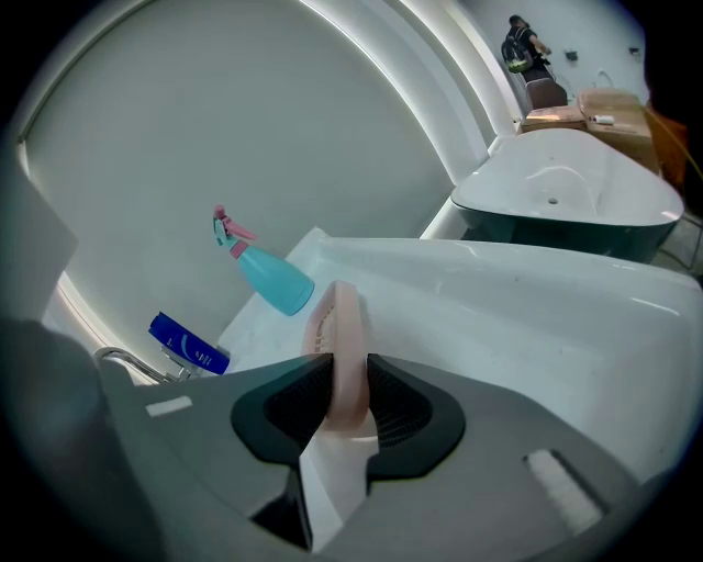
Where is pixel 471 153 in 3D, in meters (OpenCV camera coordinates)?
(0.571, -0.593, 0.577)

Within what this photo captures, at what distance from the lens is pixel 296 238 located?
0.496 metres

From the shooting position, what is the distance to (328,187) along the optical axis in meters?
0.507

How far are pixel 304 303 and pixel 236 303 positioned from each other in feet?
1.047

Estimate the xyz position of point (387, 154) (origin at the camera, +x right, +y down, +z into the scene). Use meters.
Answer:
(0.142, -0.495, 0.571)

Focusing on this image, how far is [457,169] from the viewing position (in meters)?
0.686

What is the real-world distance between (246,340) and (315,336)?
278 mm

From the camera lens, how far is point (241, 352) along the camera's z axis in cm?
30.6

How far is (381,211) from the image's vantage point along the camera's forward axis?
2.021ft

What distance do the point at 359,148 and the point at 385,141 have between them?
0.136 metres

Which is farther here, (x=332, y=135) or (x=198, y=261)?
(x=332, y=135)

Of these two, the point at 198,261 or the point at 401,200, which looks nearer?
the point at 198,261

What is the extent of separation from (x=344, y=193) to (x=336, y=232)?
13.8 centimetres

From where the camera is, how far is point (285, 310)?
0.282 meters

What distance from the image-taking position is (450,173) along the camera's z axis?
0.733 m

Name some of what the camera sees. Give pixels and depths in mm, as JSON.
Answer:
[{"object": "dish", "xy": [338, 351], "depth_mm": 103}]

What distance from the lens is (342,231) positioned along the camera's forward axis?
55.9 centimetres

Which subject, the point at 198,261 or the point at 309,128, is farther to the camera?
the point at 309,128
